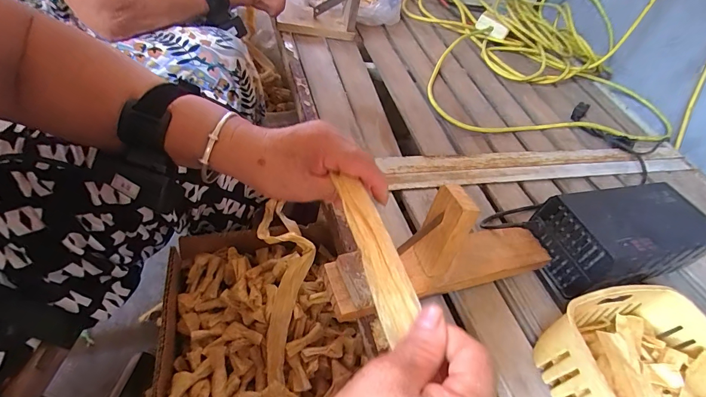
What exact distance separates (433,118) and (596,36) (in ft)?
2.715

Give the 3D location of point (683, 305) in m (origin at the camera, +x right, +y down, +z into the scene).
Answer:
(0.345, 0.112, 0.379)

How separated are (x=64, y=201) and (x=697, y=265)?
81.1cm

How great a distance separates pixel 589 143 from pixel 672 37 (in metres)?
0.451

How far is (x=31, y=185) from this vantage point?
0.340m

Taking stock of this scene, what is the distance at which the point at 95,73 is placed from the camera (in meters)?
0.280

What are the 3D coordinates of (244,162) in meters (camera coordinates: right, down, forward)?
(-0.084, -0.028, 0.282)

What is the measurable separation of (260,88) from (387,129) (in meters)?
0.215

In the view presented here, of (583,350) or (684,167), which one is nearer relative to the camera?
(583,350)

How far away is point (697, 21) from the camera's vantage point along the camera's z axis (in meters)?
0.845

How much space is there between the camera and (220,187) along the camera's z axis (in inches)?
18.34

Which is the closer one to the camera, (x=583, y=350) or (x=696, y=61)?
(x=583, y=350)

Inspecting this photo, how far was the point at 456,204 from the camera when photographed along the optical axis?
1.115ft

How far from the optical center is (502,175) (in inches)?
23.18

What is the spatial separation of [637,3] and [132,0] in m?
1.231

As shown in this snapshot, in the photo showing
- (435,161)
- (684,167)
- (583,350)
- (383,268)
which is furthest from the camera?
(684,167)

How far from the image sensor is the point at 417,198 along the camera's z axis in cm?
51.4

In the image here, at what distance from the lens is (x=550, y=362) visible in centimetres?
34.4

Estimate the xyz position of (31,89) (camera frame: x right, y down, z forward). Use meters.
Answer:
(-0.241, -0.081, 0.273)

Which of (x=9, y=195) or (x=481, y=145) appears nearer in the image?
(x=9, y=195)

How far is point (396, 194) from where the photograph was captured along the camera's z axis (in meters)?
0.513

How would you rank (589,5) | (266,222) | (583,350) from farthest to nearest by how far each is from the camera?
(589,5), (266,222), (583,350)

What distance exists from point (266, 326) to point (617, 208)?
1.492ft
